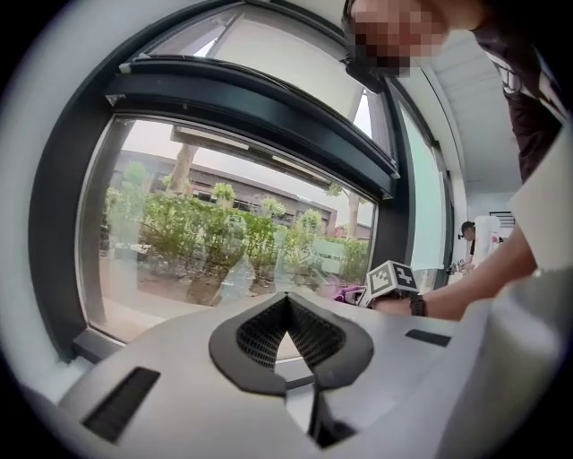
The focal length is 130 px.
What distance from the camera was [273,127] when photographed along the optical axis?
22.1cm

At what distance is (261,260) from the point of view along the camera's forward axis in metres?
0.32

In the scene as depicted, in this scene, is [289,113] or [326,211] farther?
[326,211]

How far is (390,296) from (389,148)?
0.47 meters

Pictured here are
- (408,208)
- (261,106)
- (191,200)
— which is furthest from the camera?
(408,208)

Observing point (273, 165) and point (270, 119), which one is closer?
point (270, 119)

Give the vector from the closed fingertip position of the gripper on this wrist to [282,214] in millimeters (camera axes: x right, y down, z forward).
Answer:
(-15, -86, 225)

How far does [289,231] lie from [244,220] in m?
0.12

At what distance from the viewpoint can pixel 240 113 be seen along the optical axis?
0.19 metres

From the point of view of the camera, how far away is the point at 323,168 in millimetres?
322

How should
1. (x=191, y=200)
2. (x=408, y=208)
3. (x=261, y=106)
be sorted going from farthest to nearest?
(x=408, y=208), (x=191, y=200), (x=261, y=106)

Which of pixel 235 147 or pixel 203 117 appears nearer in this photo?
pixel 203 117

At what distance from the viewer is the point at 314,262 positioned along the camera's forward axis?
1.214 ft

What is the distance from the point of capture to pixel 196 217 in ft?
0.89

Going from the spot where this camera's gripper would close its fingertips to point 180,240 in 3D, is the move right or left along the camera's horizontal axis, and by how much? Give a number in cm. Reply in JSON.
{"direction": "left", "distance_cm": 24.4}

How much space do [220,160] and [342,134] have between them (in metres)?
0.29

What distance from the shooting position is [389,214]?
1.295ft

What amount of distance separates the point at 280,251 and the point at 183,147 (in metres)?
0.35

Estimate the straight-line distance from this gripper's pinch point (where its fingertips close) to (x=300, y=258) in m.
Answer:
0.25

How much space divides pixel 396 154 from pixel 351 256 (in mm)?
391

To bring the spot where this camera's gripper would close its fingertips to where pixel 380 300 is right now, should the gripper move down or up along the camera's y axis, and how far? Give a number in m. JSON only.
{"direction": "down", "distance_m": 0.086}

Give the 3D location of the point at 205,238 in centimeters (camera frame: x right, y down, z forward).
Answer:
(-18.0, 2.3, 27.8)

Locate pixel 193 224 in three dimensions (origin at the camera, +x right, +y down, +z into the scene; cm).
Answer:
(-20.4, -0.7, 26.8)

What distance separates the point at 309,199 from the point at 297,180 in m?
0.06

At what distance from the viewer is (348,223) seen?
0.41m

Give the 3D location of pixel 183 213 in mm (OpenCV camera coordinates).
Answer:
(-229, -31, 259)

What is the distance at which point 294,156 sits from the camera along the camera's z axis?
0.30m
